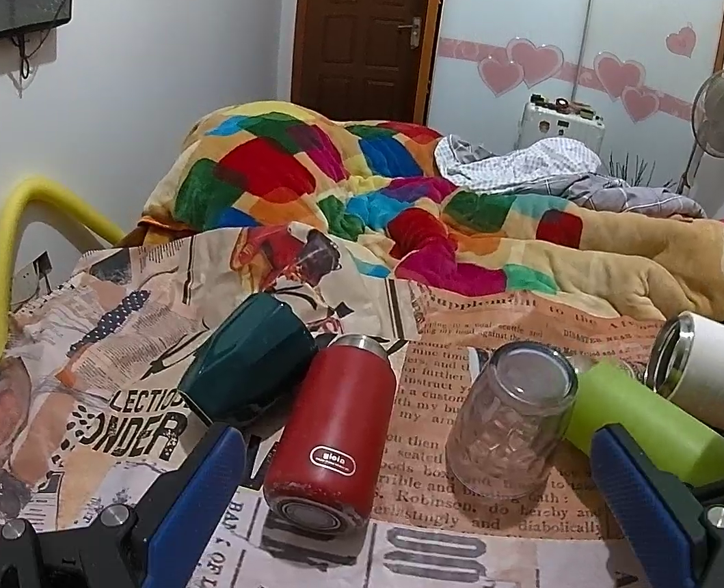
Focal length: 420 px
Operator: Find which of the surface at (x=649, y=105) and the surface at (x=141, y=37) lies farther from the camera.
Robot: The surface at (x=649, y=105).
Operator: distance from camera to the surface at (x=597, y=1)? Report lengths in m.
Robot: About 1.40 m.
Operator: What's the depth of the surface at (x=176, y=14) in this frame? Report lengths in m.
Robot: About 1.35 m.
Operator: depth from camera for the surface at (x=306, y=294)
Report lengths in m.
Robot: About 0.48 m.
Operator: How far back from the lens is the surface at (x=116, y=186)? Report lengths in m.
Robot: About 1.33 m.
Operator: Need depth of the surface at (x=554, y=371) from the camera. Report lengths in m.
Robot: About 0.21 m.
